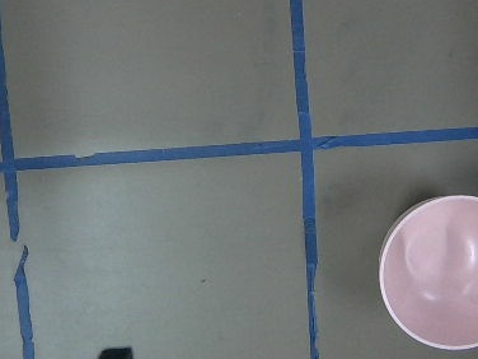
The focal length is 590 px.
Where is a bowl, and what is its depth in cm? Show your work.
Position in the image: (458, 259)
Opposite edges: (446, 196), (468, 347)
Span in the image = sqrt((468 - 446)**2 + (347 - 196)**2) = 153 px
Real span ~ 11.8 cm
Depth = focal length * real span / span in the image = 590 * 11.8 / 153 = 45.5 cm
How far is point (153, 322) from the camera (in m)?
0.495
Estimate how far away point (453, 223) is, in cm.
49.2
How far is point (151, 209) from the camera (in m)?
0.487
